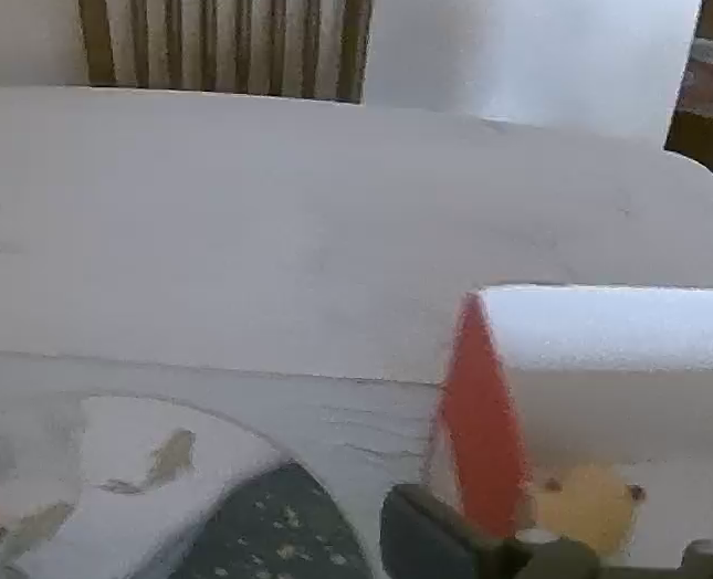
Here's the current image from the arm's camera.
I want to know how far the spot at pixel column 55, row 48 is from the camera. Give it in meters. 1.250
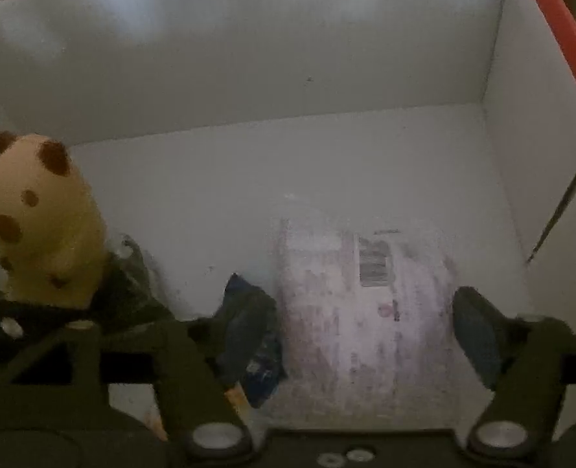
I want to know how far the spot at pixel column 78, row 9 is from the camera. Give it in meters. 0.191
